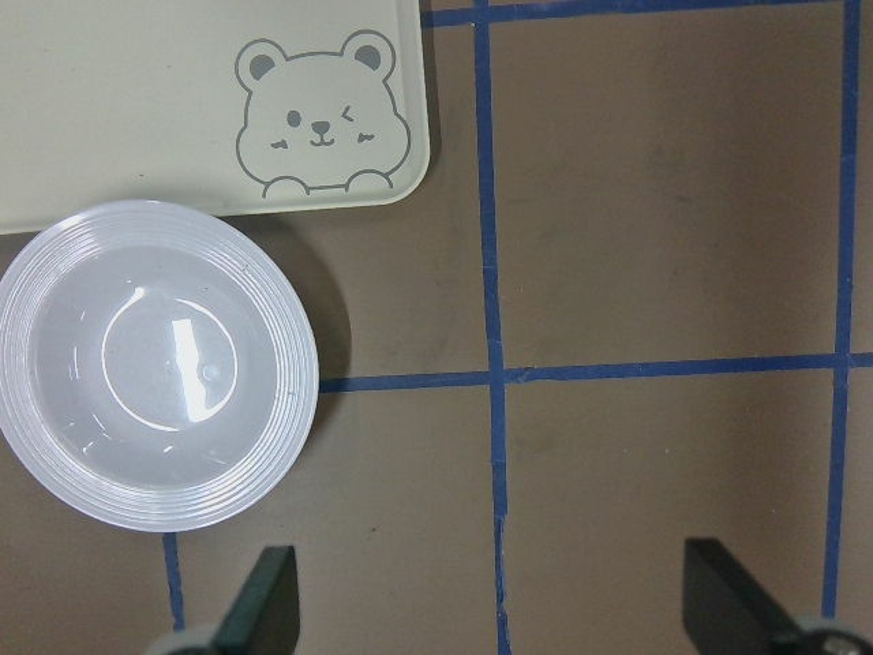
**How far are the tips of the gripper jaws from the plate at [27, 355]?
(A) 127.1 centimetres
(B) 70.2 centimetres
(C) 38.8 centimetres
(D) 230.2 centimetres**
C

